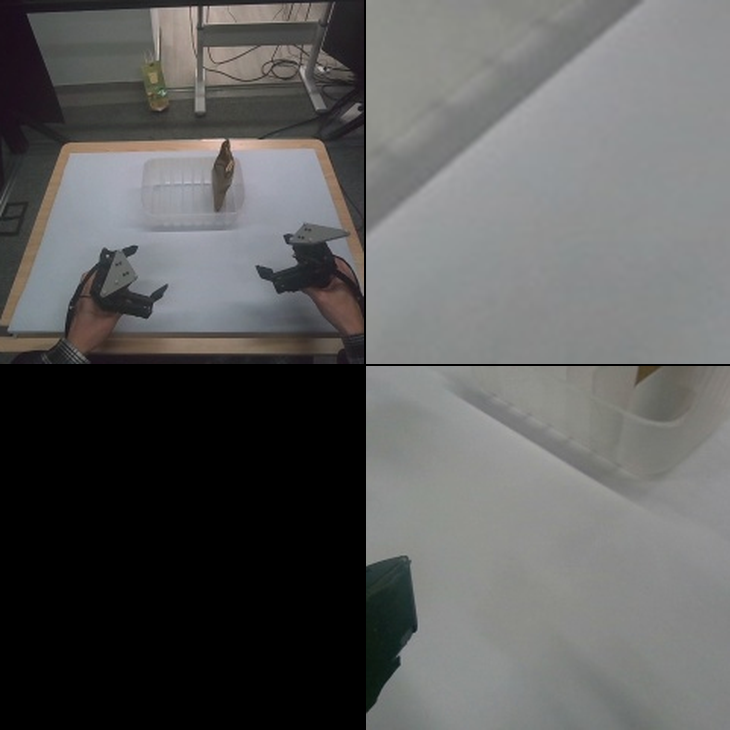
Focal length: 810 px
depth of the spot at <464, 328> (millimetres) = 202
camera range to the spot at <378, 131> (millimetres) = 253
depth of the spot at <523, 324> (millimetres) = 198
viewer distance to the spot at <587, 113> (millimetres) = 250
